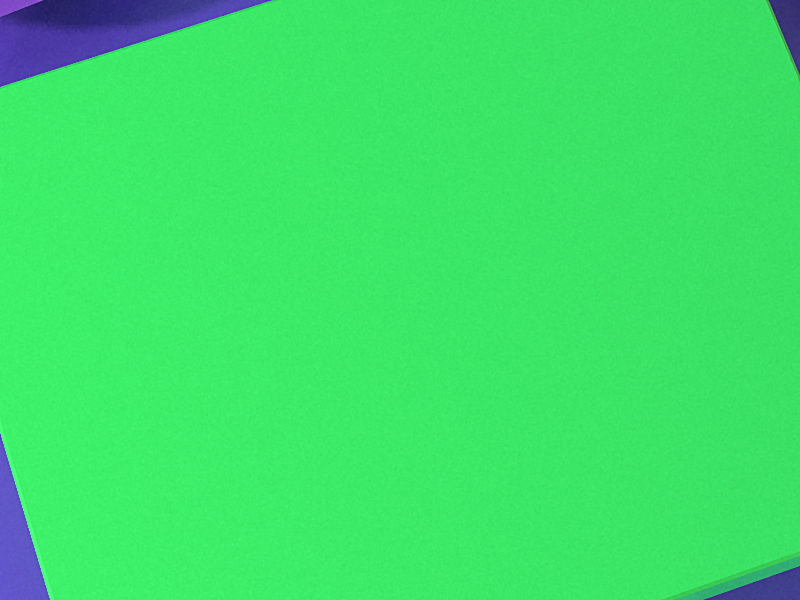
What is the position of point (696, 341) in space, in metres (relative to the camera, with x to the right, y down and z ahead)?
(0.060, 0.008, 0.403)

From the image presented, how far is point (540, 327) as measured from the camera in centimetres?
40.4

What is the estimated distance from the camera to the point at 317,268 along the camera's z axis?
16.01 inches

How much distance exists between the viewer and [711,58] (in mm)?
418

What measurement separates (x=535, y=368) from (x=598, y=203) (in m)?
0.04

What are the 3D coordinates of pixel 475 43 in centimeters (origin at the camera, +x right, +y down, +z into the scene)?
(1.6, -5.4, 41.9)

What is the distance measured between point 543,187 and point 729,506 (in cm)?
7.6

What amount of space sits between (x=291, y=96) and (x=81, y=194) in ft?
0.16

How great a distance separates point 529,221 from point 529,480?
54 millimetres

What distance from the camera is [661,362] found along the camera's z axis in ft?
1.32

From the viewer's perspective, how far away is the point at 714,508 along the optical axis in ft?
1.29

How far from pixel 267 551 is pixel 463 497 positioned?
4.0cm

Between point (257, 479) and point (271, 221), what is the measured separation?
5.4cm

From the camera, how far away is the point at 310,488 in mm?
396

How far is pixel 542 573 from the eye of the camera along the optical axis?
39.1cm

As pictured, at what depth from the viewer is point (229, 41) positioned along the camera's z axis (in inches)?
16.48

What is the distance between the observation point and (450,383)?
1.315 feet

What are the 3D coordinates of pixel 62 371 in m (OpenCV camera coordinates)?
(-0.068, 0.014, 0.401)
